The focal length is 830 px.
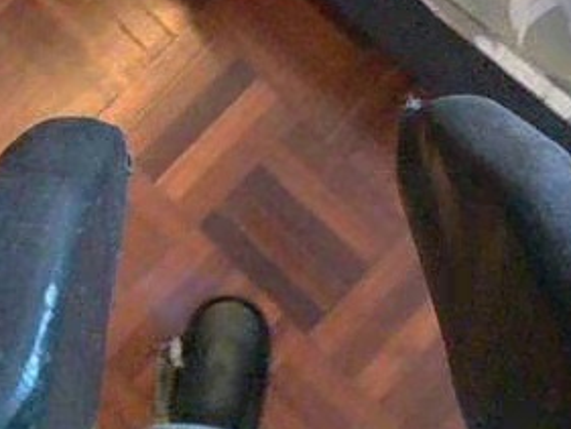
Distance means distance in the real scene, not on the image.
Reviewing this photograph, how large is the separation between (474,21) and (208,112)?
28.4 centimetres

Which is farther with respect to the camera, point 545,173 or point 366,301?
point 366,301

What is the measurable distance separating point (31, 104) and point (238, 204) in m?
0.197

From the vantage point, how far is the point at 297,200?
0.689 meters

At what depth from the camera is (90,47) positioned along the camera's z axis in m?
0.681

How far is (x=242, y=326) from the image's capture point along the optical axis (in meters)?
0.668

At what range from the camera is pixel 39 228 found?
6.8cm

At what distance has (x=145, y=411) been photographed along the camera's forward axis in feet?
2.259

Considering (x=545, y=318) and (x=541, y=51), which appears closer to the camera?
(x=545, y=318)

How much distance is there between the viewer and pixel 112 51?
0.682m

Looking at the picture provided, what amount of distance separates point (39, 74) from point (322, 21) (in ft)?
0.811

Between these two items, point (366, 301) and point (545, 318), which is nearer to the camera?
point (545, 318)

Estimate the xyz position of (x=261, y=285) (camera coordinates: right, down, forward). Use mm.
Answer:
(-22, 58, 690)

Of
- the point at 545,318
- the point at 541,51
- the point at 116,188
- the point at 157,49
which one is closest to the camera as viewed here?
the point at 545,318

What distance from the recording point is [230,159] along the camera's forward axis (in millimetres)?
687

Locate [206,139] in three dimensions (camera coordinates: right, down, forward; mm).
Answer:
(-68, -64, 686)

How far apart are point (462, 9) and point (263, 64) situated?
10.13 inches

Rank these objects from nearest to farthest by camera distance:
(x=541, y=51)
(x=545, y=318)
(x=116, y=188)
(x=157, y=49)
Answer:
(x=545, y=318) < (x=116, y=188) < (x=541, y=51) < (x=157, y=49)

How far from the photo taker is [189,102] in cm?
68.4

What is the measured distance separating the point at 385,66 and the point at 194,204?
200 millimetres

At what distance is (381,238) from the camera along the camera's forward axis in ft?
2.262

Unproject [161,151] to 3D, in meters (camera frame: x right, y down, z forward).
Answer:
(-0.106, -0.053, 0.685)

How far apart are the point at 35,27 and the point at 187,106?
15.0 cm
